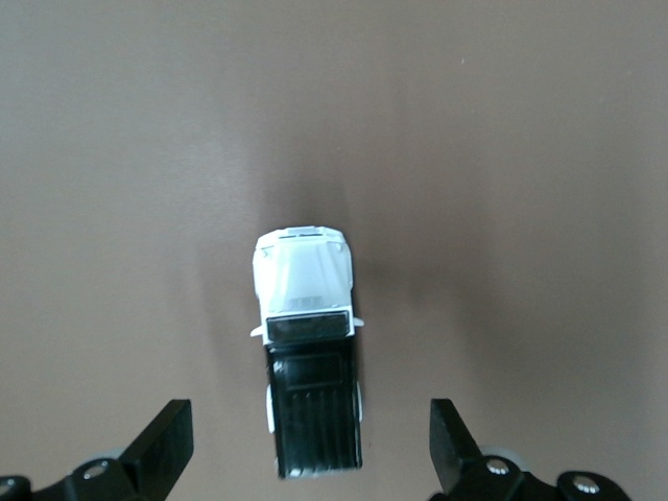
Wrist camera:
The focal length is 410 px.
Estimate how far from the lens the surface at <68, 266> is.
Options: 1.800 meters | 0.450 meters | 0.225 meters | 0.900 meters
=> 0.225 meters
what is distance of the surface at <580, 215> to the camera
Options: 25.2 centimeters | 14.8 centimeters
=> 25.2 centimeters
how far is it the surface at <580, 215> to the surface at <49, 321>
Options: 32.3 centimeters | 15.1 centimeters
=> 32.3 centimeters
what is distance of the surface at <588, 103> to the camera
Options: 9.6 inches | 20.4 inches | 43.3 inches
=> 9.6 inches
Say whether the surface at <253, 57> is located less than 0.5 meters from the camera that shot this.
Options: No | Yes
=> Yes
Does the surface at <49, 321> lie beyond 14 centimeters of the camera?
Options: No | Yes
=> Yes
